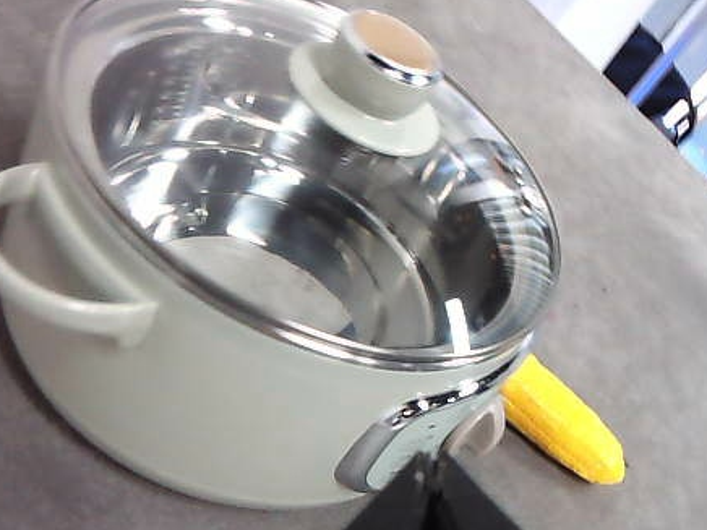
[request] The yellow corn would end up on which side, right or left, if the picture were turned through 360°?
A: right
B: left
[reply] A: right
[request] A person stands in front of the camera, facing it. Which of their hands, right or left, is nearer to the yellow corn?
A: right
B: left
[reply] B: left
